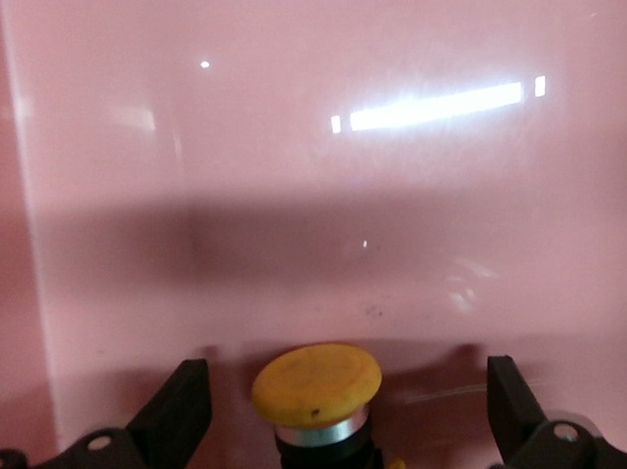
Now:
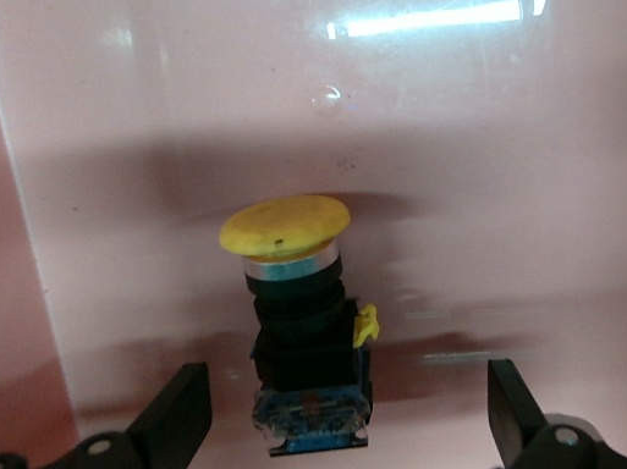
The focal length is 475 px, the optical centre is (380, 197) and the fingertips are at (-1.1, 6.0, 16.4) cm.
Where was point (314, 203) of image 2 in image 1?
[345, 357]
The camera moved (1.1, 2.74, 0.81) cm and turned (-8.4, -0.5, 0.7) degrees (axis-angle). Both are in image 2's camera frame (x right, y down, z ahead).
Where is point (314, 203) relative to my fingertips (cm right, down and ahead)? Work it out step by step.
In image 1: (345, 357)
Lens distortion: small
Without the rotation = (345, 357) rotated by (8.4, 0.5, -0.7) degrees = (352, 283)
Shift in y = 283 - 203 = 80 px
Pixels from centre = 283 - 197 = 86 px
Depth = (focal length * move down - pixels from centre * move ahead) / shift = (475 * 2.74 - 86 * 0.81) / 80 = (1301.5 - 69.66) / 80 = 1231.84 / 80 = 15.4 cm
Right of the camera = (x - centre x) * depth / focal length = (314 - 380) * 15.4 / 475 = -2.1 cm
Down from the camera = (y - centre y) * depth / focal length = (203 - 197) * 15.4 / 475 = 0.2 cm
From the fingertips = (right, down, depth) - fingertips = (-2.1, 0.2, 15.4) - (-1.1, 6.0, 16.4) = (-1.0, -5.8, -1.0) cm
Would the fingertips close on that exact spot? no
